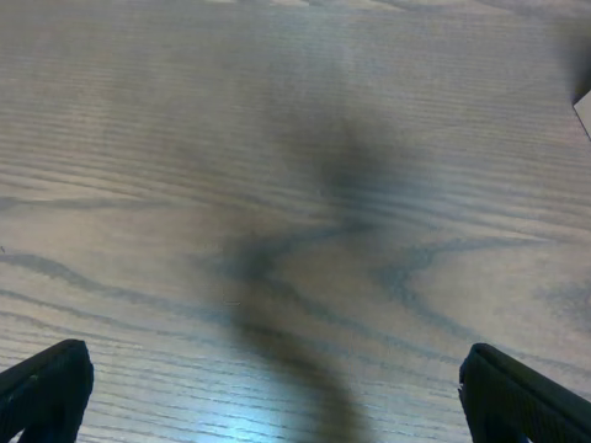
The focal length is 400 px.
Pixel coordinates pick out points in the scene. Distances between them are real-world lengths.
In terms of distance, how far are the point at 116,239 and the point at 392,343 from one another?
19.6 centimetres

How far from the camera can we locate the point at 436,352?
9.65 inches

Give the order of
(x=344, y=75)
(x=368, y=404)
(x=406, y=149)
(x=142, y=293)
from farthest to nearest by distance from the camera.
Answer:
1. (x=344, y=75)
2. (x=406, y=149)
3. (x=142, y=293)
4. (x=368, y=404)

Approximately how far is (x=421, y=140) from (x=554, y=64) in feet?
0.387

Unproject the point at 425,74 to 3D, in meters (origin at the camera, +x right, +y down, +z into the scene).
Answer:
(0.097, -0.110, 0.304)

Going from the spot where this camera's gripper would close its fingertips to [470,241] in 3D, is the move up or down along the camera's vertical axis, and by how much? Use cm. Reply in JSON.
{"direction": "up", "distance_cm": 2.1}

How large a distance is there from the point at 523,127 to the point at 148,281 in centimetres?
28.0

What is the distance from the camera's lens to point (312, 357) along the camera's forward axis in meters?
0.246

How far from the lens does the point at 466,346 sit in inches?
9.68

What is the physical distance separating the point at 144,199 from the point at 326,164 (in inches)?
5.20

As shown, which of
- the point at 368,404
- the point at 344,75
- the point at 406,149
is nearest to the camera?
the point at 368,404

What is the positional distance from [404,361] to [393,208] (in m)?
0.097

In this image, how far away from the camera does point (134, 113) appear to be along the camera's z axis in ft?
0.990

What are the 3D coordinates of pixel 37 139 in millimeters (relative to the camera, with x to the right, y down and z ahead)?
(-200, -63, 297)

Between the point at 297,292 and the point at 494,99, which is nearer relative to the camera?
the point at 297,292

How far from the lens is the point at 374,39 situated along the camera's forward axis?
12.40 inches

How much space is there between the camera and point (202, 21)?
0.326 m

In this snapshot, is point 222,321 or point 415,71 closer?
point 222,321

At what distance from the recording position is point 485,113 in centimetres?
29.2

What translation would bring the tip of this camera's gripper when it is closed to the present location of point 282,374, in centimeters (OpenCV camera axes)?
(-0.2, 6.0, 14.9)

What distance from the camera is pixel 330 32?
0.318 metres

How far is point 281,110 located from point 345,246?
0.372 feet

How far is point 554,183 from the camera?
275mm

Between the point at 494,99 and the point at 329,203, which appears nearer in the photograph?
the point at 329,203

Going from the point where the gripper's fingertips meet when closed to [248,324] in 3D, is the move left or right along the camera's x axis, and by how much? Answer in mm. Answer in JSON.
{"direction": "left", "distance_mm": 24}

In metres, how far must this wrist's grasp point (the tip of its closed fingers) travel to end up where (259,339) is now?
0.161

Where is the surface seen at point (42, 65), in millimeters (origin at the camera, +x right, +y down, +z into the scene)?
(-210, -129, 318)
